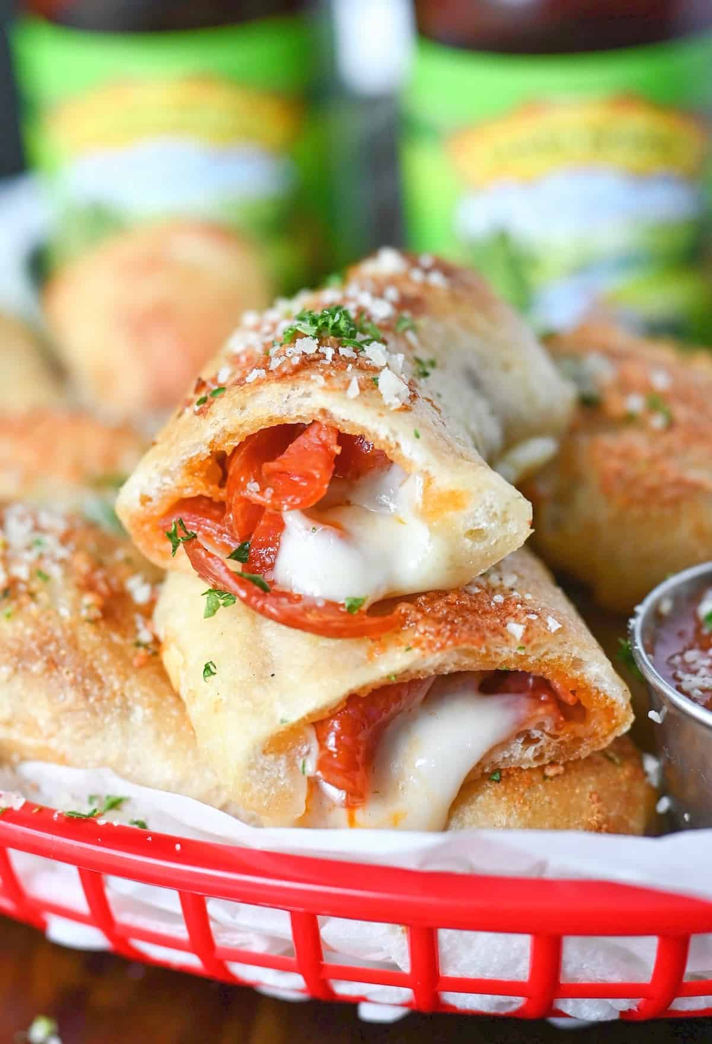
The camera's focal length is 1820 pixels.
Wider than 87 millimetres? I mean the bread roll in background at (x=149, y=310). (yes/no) No
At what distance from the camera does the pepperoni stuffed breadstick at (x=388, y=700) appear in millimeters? 225 millimetres
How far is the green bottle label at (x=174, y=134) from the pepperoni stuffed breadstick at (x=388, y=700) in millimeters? 205 millimetres
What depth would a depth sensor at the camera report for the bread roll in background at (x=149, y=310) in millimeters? 374 millimetres
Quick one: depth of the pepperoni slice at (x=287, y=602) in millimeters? 223 millimetres
